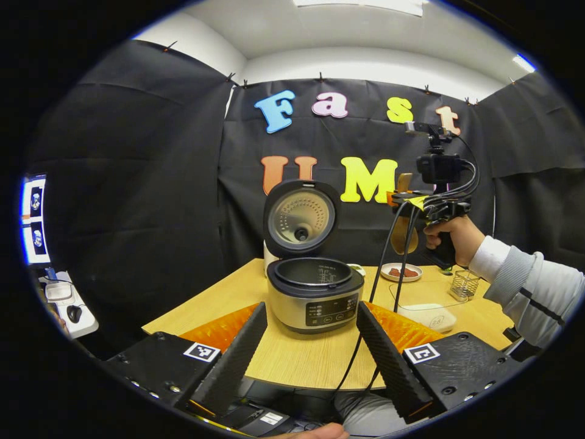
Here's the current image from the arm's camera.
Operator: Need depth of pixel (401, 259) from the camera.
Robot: 96.7 cm
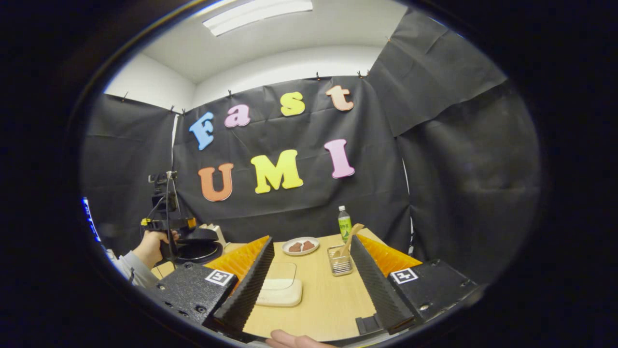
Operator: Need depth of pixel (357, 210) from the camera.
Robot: 100.7 cm
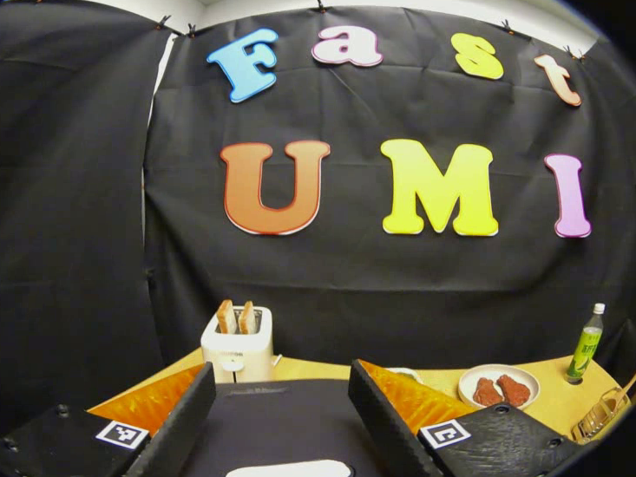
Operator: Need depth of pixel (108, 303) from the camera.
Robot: 60.1 cm
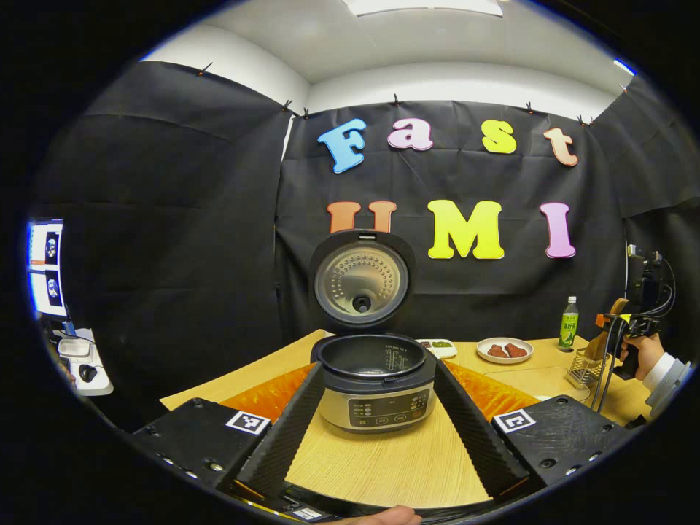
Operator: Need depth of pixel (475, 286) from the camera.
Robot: 82.3 cm
